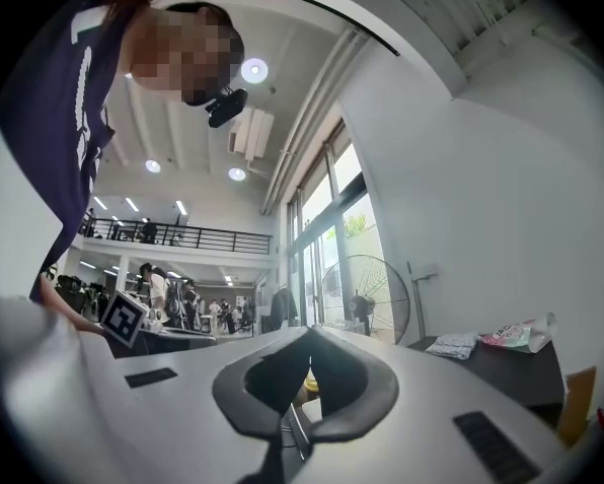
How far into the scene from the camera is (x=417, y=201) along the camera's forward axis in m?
1.063

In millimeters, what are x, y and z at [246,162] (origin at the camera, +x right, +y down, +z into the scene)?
(-1941, -2769, 4941)

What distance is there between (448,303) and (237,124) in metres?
5.079

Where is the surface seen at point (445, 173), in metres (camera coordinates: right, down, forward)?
(1.069, -0.540, 0.835)

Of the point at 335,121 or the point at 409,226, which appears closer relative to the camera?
the point at 409,226

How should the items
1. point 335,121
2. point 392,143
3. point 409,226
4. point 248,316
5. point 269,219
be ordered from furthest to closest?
point 269,219 → point 248,316 → point 335,121 → point 392,143 → point 409,226

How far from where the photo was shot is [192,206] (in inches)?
194.64

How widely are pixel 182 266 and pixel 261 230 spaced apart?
3221 mm

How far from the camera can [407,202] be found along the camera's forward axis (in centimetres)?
114.3

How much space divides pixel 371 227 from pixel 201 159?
618.6 centimetres

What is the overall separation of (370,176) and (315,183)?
2491 mm

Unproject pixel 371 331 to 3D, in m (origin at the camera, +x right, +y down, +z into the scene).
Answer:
(0.576, 0.744, 1.089)

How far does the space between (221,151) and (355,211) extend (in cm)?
489.2

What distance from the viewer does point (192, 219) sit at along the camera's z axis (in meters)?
4.896

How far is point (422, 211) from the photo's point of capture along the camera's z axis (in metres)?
1.014

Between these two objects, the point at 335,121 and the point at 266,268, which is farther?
the point at 266,268

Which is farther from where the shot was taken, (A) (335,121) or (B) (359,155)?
(A) (335,121)

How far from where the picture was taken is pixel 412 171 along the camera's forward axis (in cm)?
110.4

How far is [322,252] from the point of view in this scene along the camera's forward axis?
3.091 meters

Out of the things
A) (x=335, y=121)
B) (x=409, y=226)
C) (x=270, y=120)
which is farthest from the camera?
(x=270, y=120)

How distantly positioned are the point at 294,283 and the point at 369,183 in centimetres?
341.7

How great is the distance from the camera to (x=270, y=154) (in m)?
4.568

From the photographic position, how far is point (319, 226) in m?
3.194
